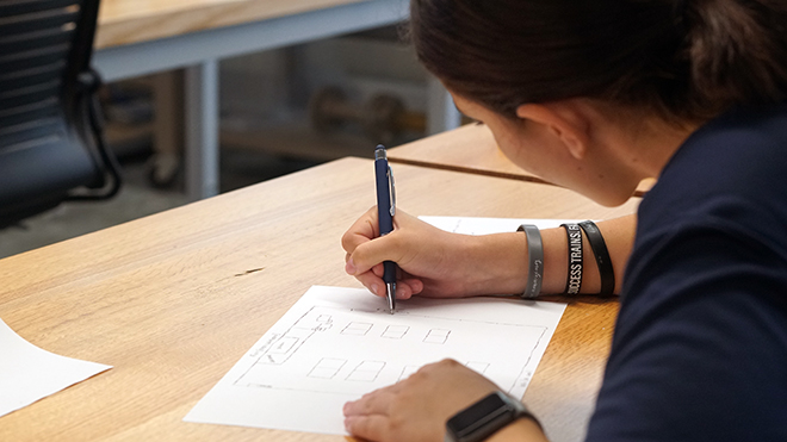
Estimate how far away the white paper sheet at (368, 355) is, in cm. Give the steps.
Edges: (185, 419), (563, 305)
True span ≈ 30.9 cm
Span in the image = √((563 - 185)² + (419 - 305)²) = 395 px
Focal length ≈ 1640 px
Depth = focal length × true span / span in the image = 1640 × 30.9 / 395 = 128.3 cm
